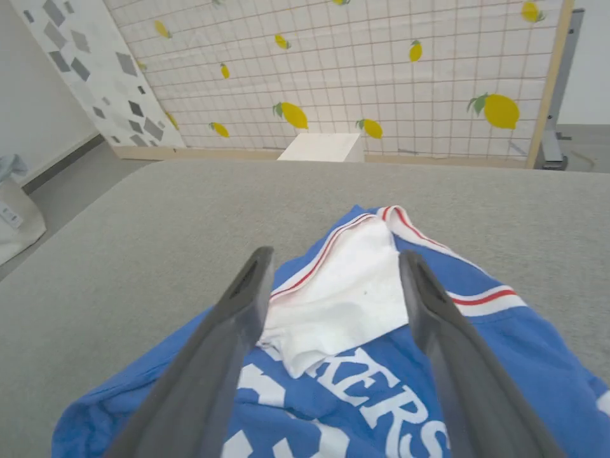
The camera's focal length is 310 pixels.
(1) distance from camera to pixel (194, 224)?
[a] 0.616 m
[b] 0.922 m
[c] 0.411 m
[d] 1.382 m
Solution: [c]
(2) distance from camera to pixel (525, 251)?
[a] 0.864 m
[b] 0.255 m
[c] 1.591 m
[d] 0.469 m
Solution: [b]
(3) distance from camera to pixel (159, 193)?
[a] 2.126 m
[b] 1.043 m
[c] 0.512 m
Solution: [c]
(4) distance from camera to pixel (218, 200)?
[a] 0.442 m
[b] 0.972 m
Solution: [a]
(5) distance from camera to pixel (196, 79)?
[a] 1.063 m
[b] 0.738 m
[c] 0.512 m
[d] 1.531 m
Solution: [a]
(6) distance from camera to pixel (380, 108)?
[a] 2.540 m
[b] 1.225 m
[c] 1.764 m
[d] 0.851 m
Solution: [d]
